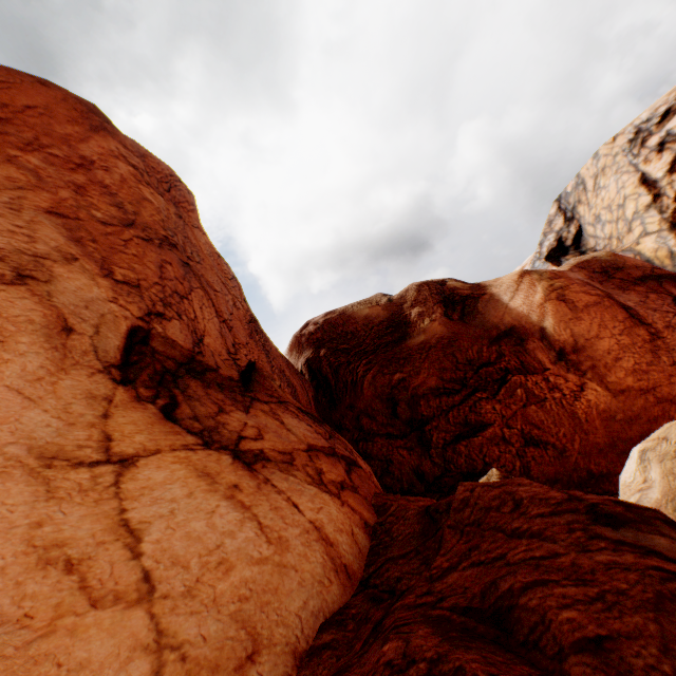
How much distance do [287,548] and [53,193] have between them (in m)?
7.89

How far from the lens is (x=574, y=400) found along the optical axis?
13148mm

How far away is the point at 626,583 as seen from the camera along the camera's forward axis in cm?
210

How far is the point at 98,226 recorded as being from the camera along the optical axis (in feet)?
22.8

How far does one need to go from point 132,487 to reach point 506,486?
412 centimetres

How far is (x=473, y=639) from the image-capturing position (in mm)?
2156

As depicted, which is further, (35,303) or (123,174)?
(123,174)

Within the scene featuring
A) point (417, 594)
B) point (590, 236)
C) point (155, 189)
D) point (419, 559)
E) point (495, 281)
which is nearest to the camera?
point (417, 594)

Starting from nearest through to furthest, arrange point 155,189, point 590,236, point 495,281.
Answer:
point 155,189 → point 495,281 → point 590,236

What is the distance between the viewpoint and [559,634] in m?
2.01

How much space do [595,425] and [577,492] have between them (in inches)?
490

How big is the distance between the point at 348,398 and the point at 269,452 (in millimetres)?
11156

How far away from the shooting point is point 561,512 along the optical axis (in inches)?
115

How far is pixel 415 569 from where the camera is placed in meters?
3.89

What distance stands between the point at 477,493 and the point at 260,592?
100 inches

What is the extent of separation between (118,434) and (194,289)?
5.03 m

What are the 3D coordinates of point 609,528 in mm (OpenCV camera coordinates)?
(2109, 1478, 2621)

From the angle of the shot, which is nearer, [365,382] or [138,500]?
[138,500]

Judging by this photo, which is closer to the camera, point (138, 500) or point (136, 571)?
point (136, 571)

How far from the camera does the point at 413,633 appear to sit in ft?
7.53

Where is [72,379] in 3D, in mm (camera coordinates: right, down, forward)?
(-3629, 570, 4617)

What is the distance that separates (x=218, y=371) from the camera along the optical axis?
7.72 metres

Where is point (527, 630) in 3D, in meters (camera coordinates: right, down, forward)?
(1.21, 1.86, 2.15)
